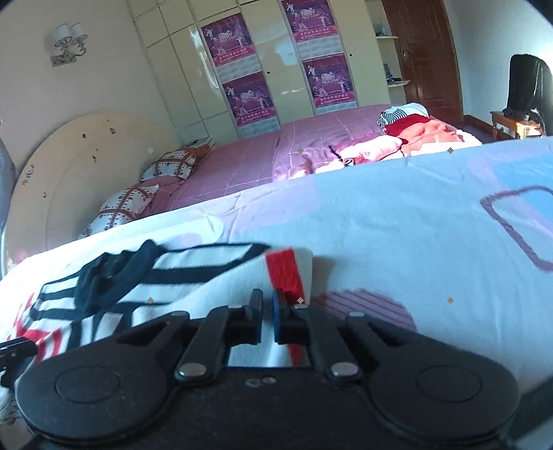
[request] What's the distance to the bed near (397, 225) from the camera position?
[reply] roughly 7.9 inches
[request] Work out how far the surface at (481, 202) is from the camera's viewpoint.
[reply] roughly 7.2 inches
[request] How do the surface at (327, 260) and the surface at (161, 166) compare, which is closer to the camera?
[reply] the surface at (327, 260)
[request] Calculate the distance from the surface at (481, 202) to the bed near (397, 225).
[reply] roughly 3.9 inches
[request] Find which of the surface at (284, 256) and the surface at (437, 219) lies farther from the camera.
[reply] the surface at (437, 219)
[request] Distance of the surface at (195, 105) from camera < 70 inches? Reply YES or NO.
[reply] NO
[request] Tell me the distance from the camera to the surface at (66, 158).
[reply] roughly 40.9 inches
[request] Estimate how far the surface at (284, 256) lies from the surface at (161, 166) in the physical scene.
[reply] roughly 66.2 inches
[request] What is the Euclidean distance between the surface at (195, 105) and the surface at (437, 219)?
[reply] roughly 99.9 inches
